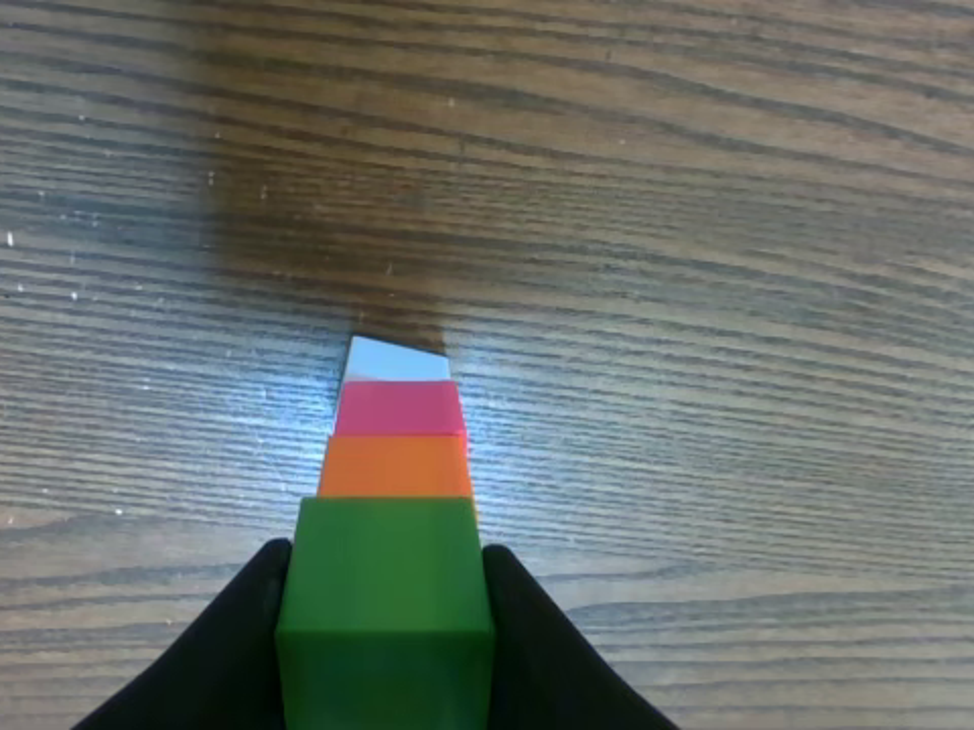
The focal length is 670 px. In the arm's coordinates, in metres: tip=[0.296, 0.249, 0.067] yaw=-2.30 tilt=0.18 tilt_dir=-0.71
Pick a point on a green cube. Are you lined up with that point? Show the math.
Green cube: pixel (384, 558)
Where the gripper would land: (392, 575)
Gap right in the picture ≈ -0.001 m
Gap up in the picture ≈ 0.011 m
Picture right, in the arm's axes = (cos(yaw), sin(yaw)) = (cos(-2.30), sin(-2.30)) = (-0.666, -0.746)
Picture up, in the arm's axes = (-sin(yaw), cos(yaw)) = (0.746, -0.666)
Move = gap right × picture right + gap up × picture up = -0.001 × (-0.666, -0.746) + 0.011 × (0.746, -0.666) = (0.009, -0.007) m
Goal = tip + move = (0.296, 0.249) + (0.009, -0.007) = (0.305, 0.242) m
Distance to move = √(0.009² + (-0.007)²) = 0.011 m
Lined up (within 0.02 m)? 0.011 < 0.02, so yes
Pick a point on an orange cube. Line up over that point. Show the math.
Orange cube: pixel (394, 467)
Where the gripper would land: (392, 575)
Gap right in the picture ≈ 0.000 m
Gap up in the picture ≈ 0.013 m
Picture right, in the arm's axes = (cos(yaw), sin(yaw)) = (cos(-2.30), sin(-2.30)) = (-0.666, -0.746)
Picture up, in the arm's axes = (-sin(yaw), cos(yaw)) = (0.746, -0.666)
Move = gap right × picture right + gap up × picture up = 0.000 × (-0.666, -0.746) + 0.013 × (0.746, -0.666) = (0.010, -0.009) m
Goal = tip + move = (0.296, 0.249) + (0.010, -0.009) = (0.306, 0.240) m
Distance to move = √(0.010² + (-0.009)²) = 0.013 m
Lined up already (within 0.02 m)? 0.013 < 0.02, so yes
